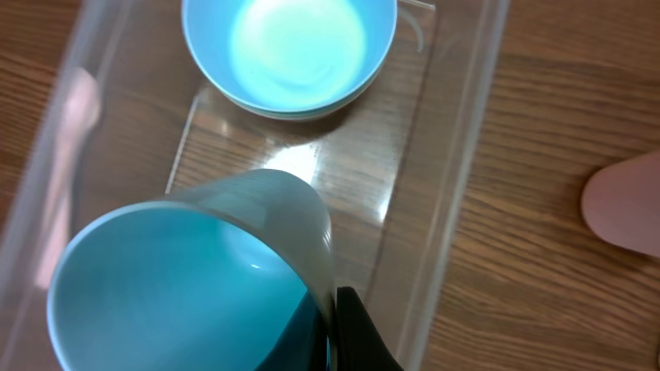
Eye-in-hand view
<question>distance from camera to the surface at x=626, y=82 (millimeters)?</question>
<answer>244</answer>
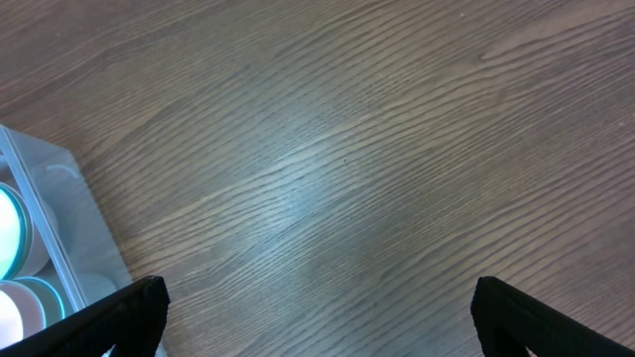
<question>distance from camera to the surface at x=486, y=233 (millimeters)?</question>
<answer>351</answer>
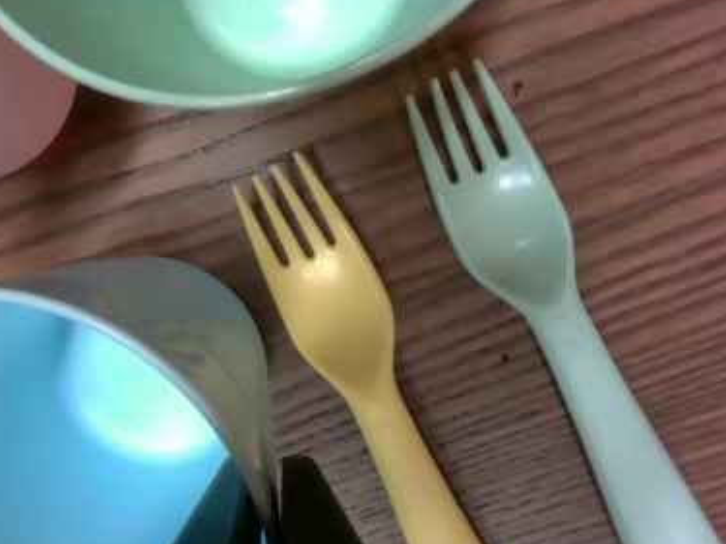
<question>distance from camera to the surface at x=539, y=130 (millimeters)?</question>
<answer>153</answer>
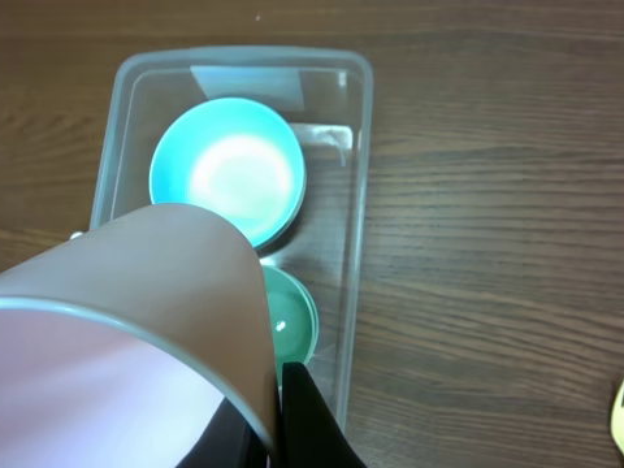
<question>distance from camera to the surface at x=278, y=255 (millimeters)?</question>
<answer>364</answer>
